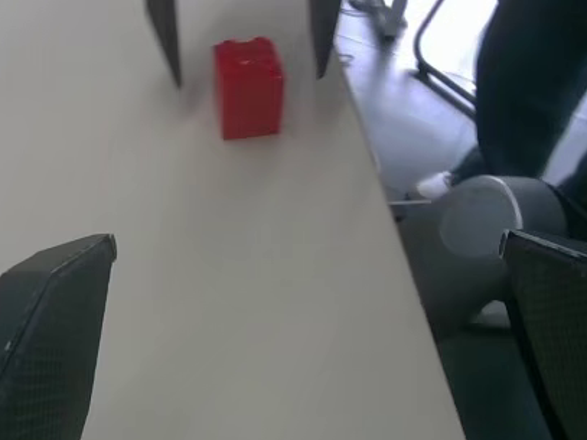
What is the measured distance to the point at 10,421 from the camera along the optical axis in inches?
2.29

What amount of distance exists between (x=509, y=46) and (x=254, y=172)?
698 millimetres

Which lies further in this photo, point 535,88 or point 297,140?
point 535,88

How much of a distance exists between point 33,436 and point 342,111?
273 mm

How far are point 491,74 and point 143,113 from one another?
706mm

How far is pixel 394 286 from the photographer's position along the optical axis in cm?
25.8

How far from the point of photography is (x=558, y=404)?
88mm

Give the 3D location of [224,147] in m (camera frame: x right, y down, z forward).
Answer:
(-0.036, -0.038, 0.296)

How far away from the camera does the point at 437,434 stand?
221 millimetres

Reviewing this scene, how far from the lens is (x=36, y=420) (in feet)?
0.210

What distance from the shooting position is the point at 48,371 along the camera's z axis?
67mm

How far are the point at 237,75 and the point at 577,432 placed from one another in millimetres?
226

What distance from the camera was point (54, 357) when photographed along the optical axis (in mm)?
69

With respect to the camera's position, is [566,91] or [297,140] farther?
[566,91]

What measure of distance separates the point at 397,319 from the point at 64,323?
192 mm

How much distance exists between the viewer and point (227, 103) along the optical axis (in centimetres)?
28.3

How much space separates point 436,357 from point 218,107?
161mm

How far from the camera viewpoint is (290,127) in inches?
12.08

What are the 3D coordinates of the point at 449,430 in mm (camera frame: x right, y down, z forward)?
(59, 81, 223)

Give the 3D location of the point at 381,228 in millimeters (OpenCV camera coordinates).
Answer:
(41, 4, 276)
